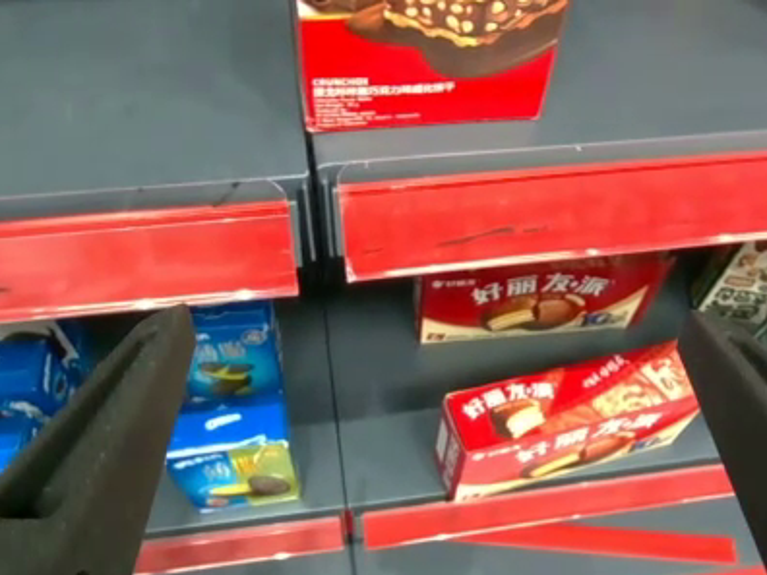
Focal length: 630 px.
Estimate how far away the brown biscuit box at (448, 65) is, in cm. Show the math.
Real size ≈ 9.9 cm
Edges: (303, 65), (552, 65)
Size in the image = 552 - 303 = 249 px
Depth = focal length * real size / size in the image = 630 * 9.9 / 249 = 25.0 cm
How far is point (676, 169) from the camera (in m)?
0.265
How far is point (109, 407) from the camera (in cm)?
9.1
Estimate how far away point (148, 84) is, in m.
0.290
